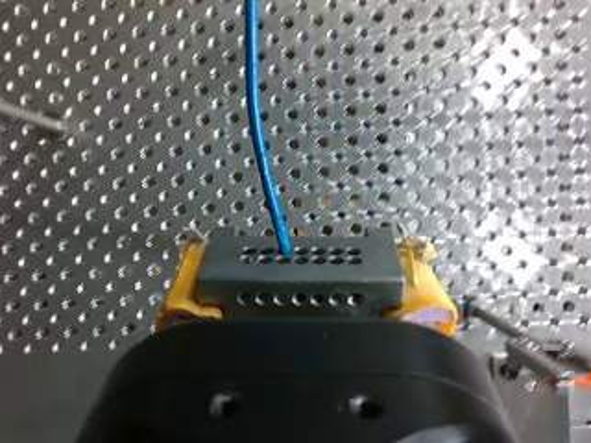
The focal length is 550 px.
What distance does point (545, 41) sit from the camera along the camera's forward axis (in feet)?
1.29

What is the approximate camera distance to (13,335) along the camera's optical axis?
16.34 inches

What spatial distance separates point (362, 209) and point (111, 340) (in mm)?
207

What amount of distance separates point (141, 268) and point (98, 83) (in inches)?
5.39

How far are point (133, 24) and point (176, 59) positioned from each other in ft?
0.13

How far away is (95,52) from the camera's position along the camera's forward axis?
41.1cm

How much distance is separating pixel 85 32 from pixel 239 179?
6.01 inches

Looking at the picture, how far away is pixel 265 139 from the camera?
15.79 inches

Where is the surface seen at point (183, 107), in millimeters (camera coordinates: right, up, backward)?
(-81, 82, -405)

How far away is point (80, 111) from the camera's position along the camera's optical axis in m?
0.41

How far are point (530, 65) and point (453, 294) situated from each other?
169mm

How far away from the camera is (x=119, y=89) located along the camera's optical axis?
0.41 metres

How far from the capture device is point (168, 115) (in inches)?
15.93

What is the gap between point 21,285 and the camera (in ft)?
1.35

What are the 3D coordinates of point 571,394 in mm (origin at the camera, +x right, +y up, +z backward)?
(195, -122, -389)

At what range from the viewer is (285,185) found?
0.40 meters

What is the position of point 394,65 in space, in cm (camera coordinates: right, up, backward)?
(7.1, 11.1, -40.0)

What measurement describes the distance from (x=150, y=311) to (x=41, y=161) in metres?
0.14
